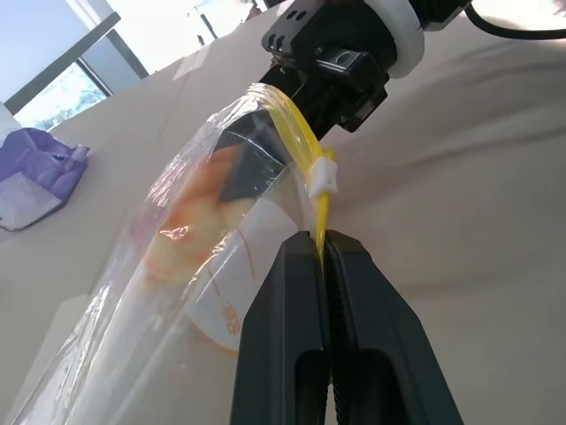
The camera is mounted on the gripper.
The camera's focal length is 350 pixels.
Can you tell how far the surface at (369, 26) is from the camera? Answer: approx. 154 mm
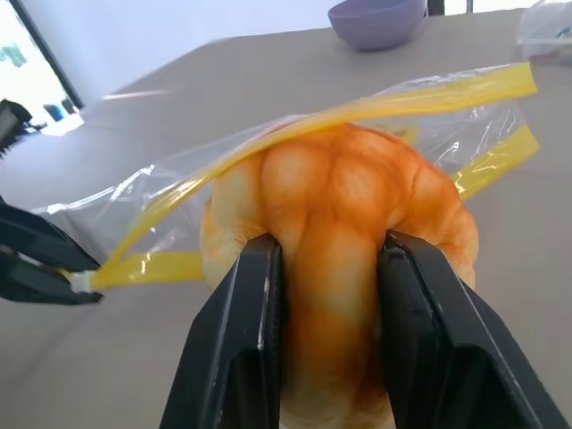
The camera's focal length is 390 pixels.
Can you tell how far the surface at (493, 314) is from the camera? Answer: approx. 64 mm
